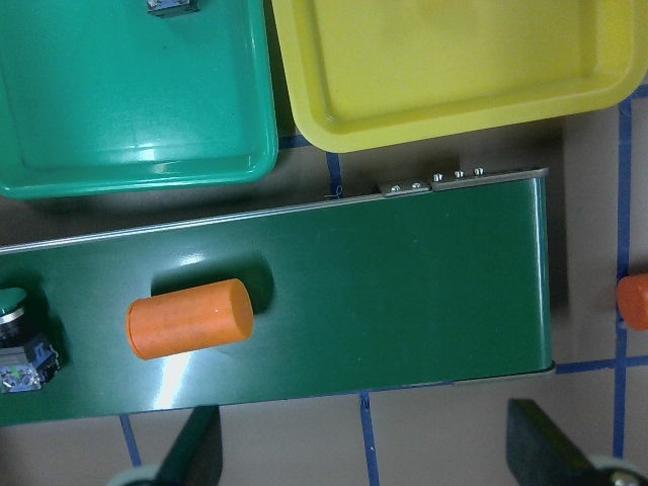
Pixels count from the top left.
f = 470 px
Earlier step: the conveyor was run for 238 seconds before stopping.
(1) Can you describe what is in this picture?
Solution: Seen from above, a long dark green surface holds an orange cylinder and a small device with a green top, with a green tray and a yellow tray beside it and blue tape lines on the floor.
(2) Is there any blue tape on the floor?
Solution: Yes, several strips.
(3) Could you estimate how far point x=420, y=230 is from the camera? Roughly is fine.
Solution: 34 centimetres
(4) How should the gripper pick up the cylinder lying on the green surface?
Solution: Grip across its curved sides, gently, so it doesn't roll.
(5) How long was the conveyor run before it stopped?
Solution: 238 seconds
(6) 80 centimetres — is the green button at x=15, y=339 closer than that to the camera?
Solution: Yes
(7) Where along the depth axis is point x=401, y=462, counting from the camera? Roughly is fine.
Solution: 47 centimetres
